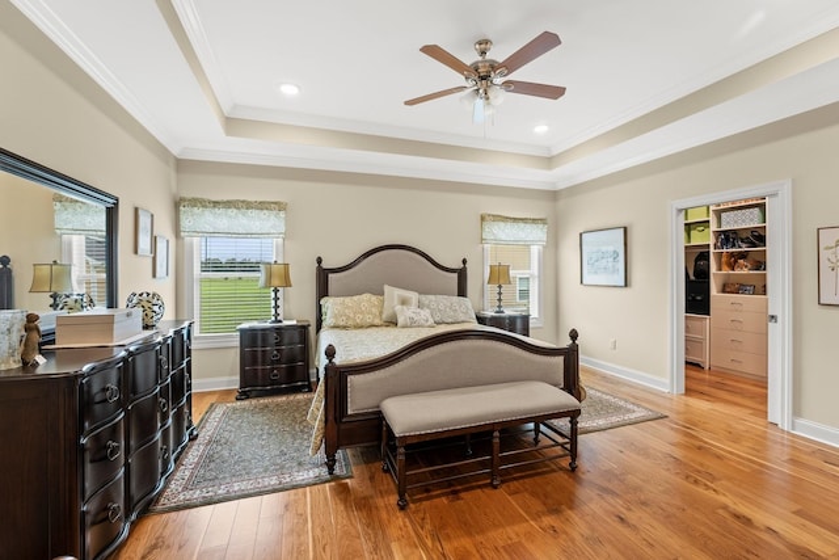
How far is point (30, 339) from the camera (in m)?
1.570
